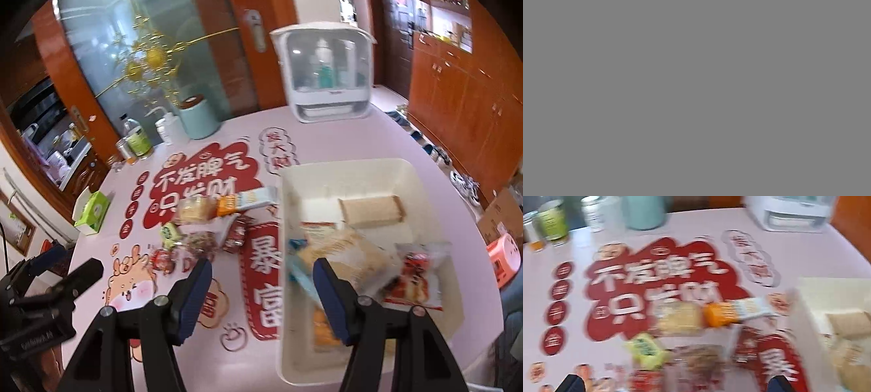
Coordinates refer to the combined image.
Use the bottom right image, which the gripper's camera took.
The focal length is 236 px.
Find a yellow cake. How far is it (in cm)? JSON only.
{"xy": [677, 318], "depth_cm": 38.3}
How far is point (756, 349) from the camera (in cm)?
37.2
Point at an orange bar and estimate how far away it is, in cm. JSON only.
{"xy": [732, 312], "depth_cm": 39.9}
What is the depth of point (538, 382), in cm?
34.1
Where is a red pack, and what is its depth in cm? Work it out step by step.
Location: (650, 383)
Edge pixels: (630, 388), (666, 387)
Span in the image = sqrt((666 - 630)^2 + (388 - 387)^2) = 36 px
True span: about 5.1 cm
Distance from the camera = focal length * true span / span in the image = 236 * 5.1 / 36 = 33.4 cm
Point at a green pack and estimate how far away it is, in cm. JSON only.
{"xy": [648, 350], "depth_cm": 36.0}
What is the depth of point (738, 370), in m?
0.35
